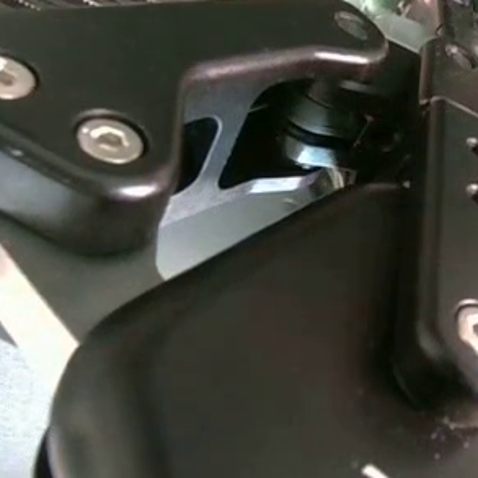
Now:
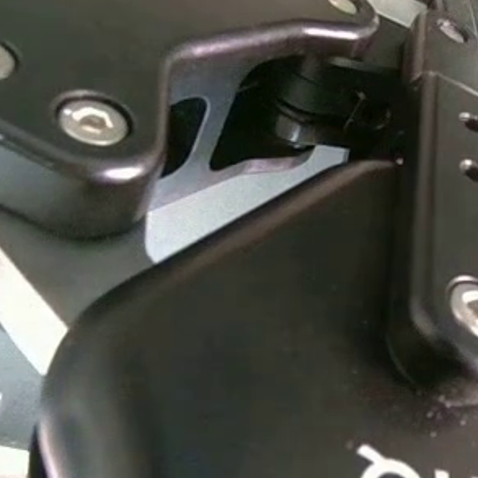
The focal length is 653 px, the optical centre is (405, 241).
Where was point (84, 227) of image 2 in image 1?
on the gripper
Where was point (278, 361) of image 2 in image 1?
on the gripper
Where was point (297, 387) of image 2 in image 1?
on the gripper
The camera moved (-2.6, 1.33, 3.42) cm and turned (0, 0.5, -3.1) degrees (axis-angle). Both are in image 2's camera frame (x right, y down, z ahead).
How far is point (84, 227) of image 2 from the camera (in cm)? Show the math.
Match in image 1: it moves with the camera, so can't triangulate
Estimated depth ≈ 6.4 cm
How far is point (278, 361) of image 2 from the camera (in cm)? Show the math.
Match in image 1: it moves with the camera, so can't triangulate
Estimated depth ≈ 5.7 cm
